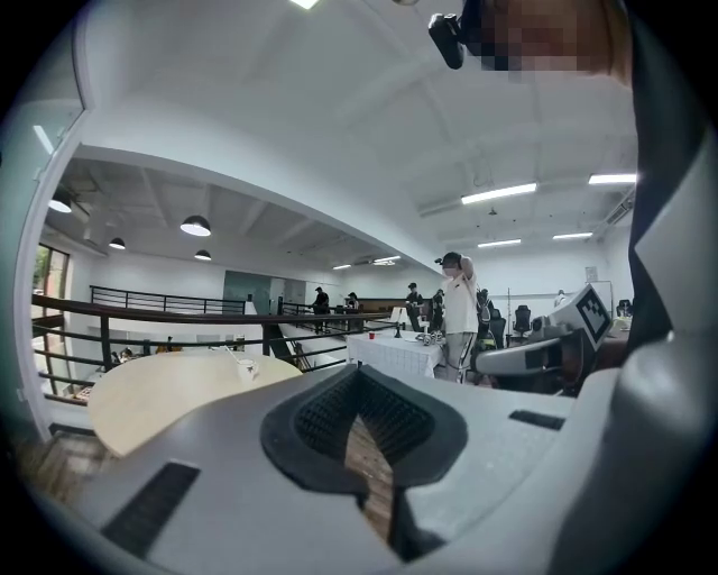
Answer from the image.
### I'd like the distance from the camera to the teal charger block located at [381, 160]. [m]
I don't see any teal charger block in this image.

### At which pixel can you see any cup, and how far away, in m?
[247, 366], 0.7 m

